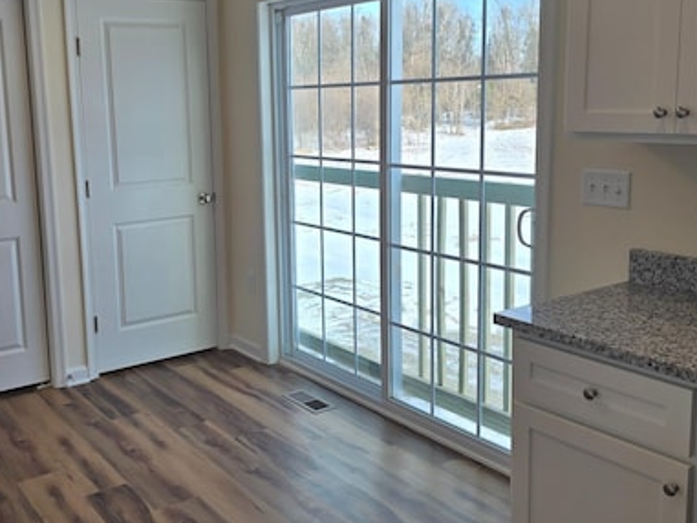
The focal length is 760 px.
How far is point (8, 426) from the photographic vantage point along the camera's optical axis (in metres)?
3.49

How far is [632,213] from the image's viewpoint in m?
2.54

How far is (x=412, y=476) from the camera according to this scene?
10.2 feet

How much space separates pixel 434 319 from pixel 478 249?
0.43 m

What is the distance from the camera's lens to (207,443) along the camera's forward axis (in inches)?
132

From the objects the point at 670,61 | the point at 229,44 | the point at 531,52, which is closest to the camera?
the point at 670,61

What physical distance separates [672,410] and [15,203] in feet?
10.2

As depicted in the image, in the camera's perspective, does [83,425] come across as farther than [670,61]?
Yes

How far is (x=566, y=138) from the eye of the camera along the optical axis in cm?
266

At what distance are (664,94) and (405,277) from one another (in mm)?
1631

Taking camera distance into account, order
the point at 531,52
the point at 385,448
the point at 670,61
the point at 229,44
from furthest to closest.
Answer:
the point at 229,44
the point at 385,448
the point at 531,52
the point at 670,61

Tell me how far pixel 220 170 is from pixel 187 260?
558 mm

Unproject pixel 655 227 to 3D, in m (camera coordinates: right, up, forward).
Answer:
(0.95, 0.11, 2.49)

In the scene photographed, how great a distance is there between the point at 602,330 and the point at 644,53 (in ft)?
2.47

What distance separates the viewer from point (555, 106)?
105 inches

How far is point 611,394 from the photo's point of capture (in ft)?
6.43

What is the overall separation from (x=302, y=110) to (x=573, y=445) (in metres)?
2.39

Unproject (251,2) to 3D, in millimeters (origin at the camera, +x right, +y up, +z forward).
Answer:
(-521, 1394, 3954)

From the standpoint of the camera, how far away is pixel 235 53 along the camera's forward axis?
4154 mm

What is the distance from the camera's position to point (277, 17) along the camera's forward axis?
393cm

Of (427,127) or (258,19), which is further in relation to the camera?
(258,19)

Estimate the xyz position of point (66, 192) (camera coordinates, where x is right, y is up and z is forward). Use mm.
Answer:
(-1476, 357, 3817)
